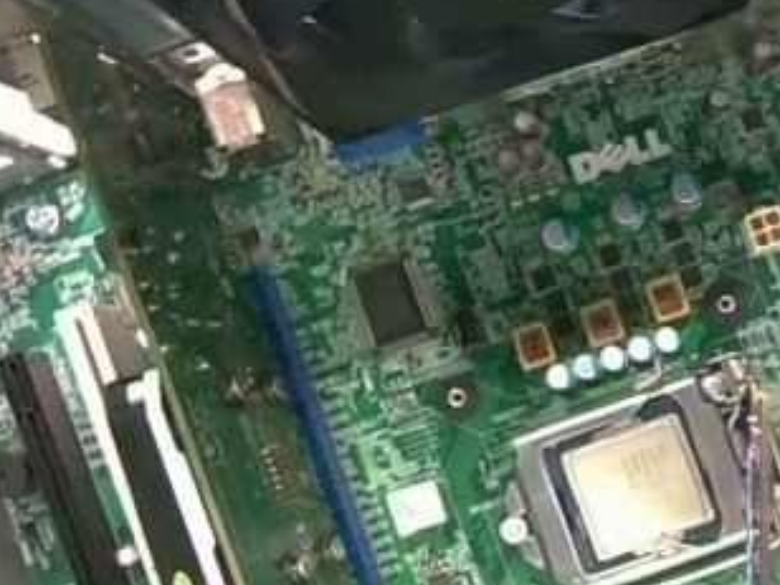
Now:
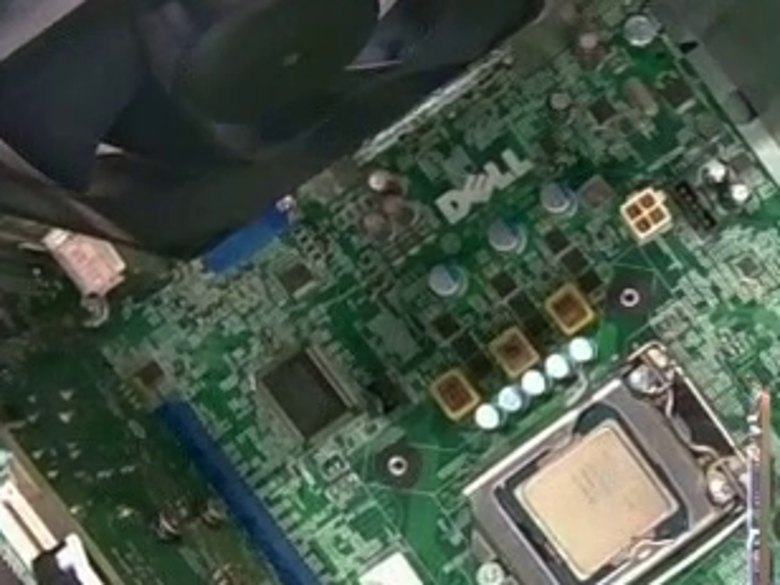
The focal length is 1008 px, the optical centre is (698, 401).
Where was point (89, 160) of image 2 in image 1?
[293, 24]
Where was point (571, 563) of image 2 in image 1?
[595, 541]
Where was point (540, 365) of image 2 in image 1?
[623, 343]
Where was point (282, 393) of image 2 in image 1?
[368, 295]
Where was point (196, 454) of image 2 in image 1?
[271, 328]
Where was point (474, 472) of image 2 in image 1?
[528, 426]
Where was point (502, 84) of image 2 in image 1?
[665, 66]
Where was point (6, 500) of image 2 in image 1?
[78, 318]
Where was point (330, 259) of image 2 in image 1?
[452, 182]
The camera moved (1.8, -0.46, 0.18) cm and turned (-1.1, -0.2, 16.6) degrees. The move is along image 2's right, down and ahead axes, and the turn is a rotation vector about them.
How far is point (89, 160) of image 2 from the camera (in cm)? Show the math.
In image 1: (293, 24)
Lens distortion: too large to triangulate
Estimated depth ~ 16.4 cm
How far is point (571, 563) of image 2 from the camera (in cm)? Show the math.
In image 1: (595, 541)
Lens distortion: small
With the camera's turn undone = (595, 541) rotated by (1.1, 0.2, -16.6) degrees = (640, 545)
Disparity in x = 640 - 571 = 69 px
Pixels from centre = 640 - 698 = -58 px
Depth = (focal length * move right - pixels from centre * move ahead) / disparity = (1008 * 1.8 - (-58) * 0.18) / 69 = (1814.4 - (-10.44)) / 69 = 1824.84 / 69 = 26.4 cm
